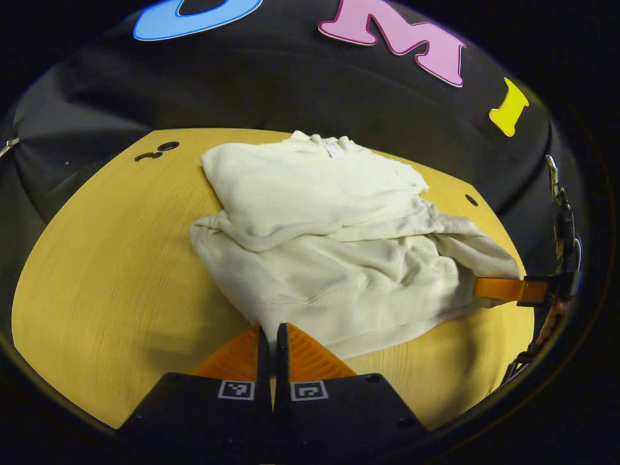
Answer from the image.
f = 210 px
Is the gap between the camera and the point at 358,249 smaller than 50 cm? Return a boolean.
true
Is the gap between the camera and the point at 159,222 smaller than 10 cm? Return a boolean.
false
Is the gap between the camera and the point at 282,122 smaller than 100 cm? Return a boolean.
true
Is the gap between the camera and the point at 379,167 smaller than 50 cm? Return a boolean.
true
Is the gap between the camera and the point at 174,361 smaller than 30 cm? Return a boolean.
true
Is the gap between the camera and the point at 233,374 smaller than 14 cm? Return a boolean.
true
